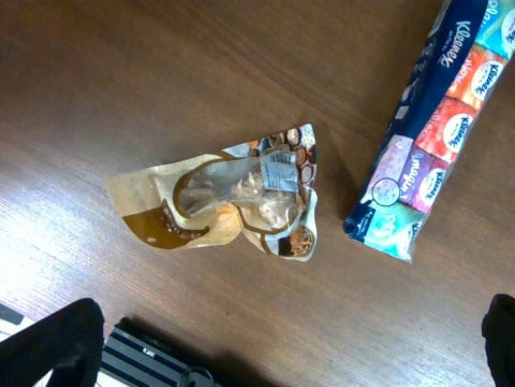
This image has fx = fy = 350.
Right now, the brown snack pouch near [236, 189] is 275 millimetres from the gripper tips.
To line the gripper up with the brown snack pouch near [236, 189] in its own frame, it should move 75 millimetres left and 80 millimetres down.
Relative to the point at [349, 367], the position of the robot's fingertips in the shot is higher.
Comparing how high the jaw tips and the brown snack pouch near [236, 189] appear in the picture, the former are lower.
